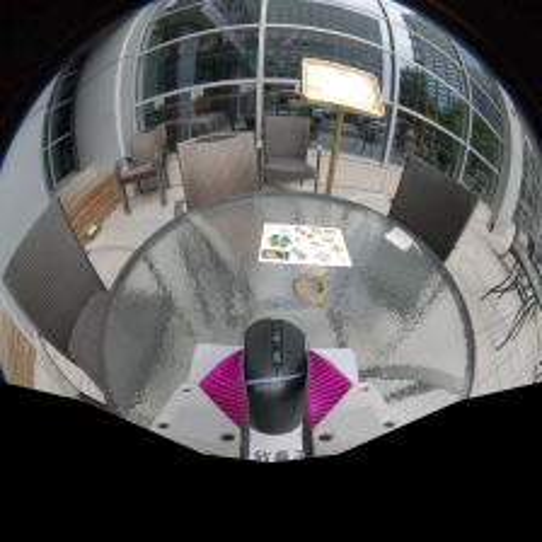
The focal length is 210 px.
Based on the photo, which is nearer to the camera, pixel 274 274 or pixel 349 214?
pixel 274 274

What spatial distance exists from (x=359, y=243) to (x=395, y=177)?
2.874 metres

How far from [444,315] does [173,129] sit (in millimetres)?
3466

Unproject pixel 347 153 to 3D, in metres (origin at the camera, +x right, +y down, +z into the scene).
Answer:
(1.069, -1.646, 2.522)

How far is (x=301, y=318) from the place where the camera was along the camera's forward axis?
1.226 feet

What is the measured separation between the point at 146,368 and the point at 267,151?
2.408 metres

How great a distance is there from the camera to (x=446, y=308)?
0.379 m

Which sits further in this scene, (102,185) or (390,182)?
(390,182)

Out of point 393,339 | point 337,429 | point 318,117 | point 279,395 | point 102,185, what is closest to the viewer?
point 337,429

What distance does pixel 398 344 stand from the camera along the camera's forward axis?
0.327m

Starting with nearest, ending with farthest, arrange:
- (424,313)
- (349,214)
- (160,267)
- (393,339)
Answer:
(393,339) < (424,313) < (160,267) < (349,214)

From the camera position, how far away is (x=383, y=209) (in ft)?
7.373

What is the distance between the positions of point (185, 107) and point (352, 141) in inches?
95.23

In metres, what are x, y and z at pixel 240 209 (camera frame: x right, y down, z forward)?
(-0.096, -0.190, 0.638)

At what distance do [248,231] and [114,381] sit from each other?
0.480m

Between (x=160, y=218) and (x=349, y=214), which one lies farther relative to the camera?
(x=160, y=218)

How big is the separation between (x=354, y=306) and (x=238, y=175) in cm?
116.0

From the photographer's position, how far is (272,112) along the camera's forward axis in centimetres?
210.6

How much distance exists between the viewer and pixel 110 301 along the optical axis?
37.5 cm

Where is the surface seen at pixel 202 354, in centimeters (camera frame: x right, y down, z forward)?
(-11.5, 13.9, 31.8)

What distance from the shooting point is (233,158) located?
3.895 ft

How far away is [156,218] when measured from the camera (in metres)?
2.028

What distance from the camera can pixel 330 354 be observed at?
322 mm
